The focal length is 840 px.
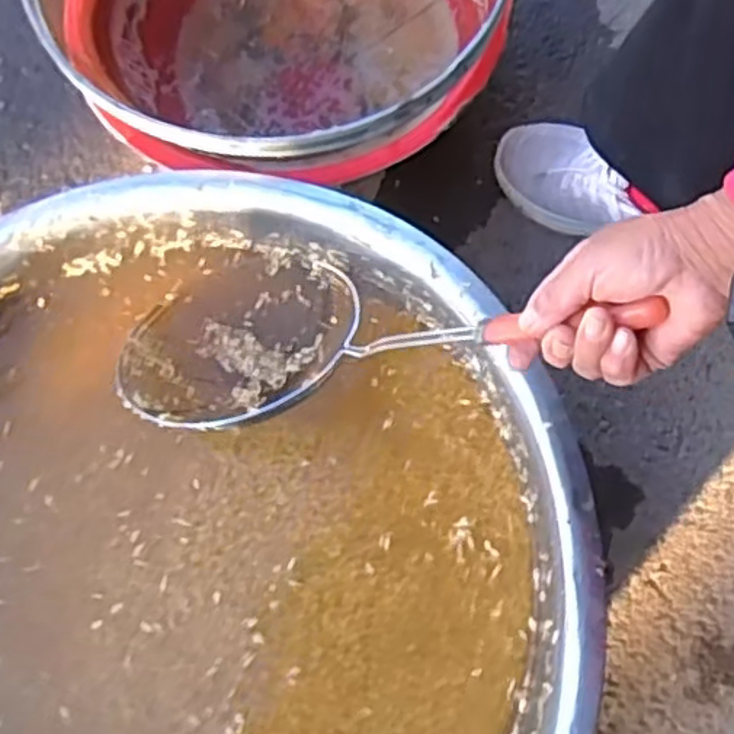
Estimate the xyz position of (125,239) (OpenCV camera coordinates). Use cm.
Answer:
(-17.8, -10.1, 67.2)

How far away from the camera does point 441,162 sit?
2.578 feet

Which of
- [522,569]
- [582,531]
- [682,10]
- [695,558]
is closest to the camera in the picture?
[682,10]

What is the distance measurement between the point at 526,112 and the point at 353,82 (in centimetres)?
17.3

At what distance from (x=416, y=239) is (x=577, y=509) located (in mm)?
217

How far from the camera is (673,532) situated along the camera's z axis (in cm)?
68.7

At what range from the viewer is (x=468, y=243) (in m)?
0.760

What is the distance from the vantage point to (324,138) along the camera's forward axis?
614 mm

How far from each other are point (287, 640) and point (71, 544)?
165 mm

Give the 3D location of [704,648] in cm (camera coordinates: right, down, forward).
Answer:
(26.8, 22.0, 66.7)

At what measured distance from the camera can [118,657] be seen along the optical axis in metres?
0.637

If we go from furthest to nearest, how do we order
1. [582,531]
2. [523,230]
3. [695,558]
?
1. [523,230]
2. [695,558]
3. [582,531]

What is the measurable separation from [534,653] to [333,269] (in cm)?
30.8

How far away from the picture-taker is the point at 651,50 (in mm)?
528

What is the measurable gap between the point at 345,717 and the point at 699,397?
0.374 meters

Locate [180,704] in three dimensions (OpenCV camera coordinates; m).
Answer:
(-0.116, 0.217, 0.629)

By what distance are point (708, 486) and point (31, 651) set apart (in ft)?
1.676

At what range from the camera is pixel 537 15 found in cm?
80.3

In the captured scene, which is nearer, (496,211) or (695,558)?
(695,558)

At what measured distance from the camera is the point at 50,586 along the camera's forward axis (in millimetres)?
651

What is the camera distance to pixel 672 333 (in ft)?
1.364

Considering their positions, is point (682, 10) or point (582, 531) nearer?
point (682, 10)
